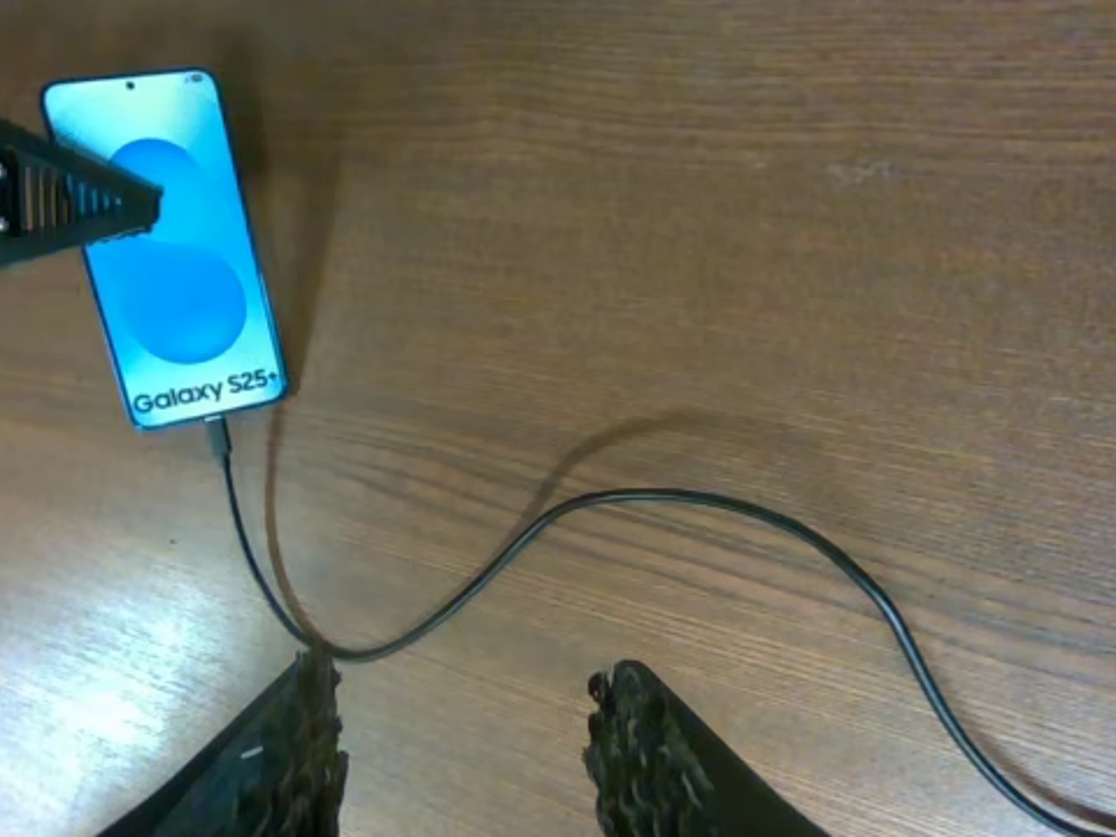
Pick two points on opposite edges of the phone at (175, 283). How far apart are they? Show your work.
Physical size ≈ 15.7 cm
Edges: (124, 77), (209, 417)
Apparent size = √((209 - 124)² + (417 - 77)²) = 350 px
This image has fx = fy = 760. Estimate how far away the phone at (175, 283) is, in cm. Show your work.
Distance from the camera = focal length × physical size / apparent size = 760 × 15.7 / 350 = 34.1 cm
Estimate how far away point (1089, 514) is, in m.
0.255
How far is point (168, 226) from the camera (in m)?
0.347
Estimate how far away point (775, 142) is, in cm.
29.7
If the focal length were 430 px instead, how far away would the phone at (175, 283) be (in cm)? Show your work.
Distance from the camera = focal length × physical size / apparent size = 430 × 15.7 / 350 = 19.3 cm
